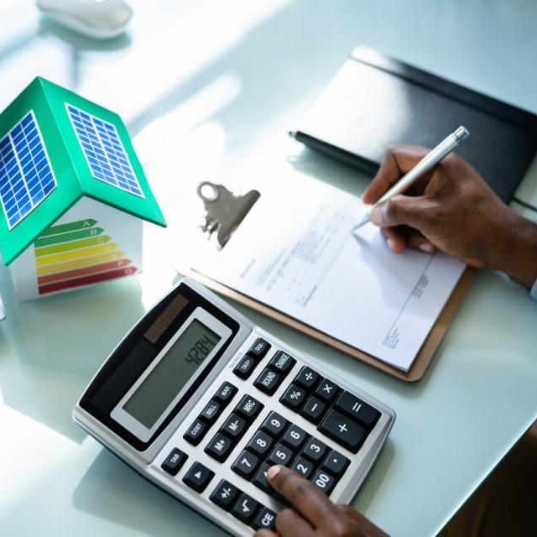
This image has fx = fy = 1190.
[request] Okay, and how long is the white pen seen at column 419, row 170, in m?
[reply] About 0.126 m.
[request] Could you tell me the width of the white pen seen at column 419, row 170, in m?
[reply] About 0.010 m.
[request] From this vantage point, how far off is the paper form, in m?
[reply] About 0.997 m.
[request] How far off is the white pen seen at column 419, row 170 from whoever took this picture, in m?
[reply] About 0.986 m.
